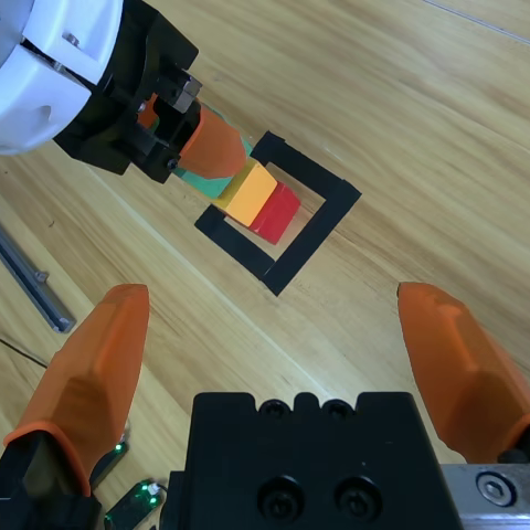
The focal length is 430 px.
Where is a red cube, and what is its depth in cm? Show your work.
Pixel: (279, 210)
Endpoints: (262, 236), (291, 190)
Span in the image = sqrt((291 - 262)^2 + (236 - 190)^2) = 54 px
True span ≈ 4.1 cm
Depth = focal length * true span / span in the image = 430 * 4.1 / 54 = 32.6 cm
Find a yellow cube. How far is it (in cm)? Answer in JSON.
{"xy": [250, 192], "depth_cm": 28.6}
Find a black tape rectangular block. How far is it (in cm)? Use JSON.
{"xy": [329, 226], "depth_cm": 33.4}
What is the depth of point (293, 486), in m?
0.067
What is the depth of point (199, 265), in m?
0.369
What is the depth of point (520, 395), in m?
0.092
